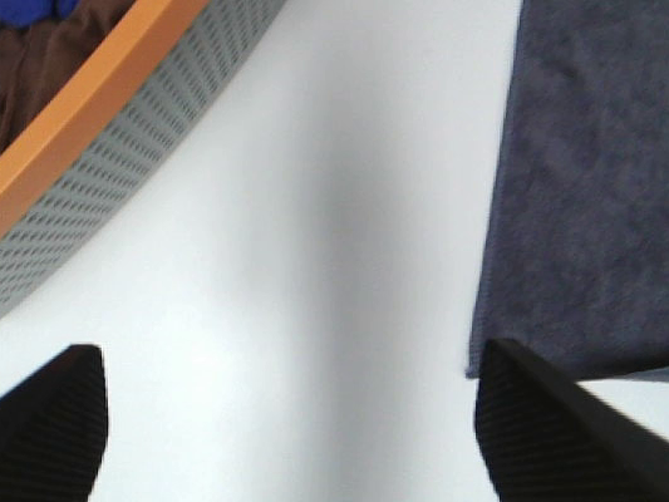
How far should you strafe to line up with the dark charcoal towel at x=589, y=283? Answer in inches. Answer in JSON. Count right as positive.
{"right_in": 7.5}

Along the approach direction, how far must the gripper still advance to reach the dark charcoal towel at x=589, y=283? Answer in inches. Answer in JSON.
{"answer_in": 9.7}

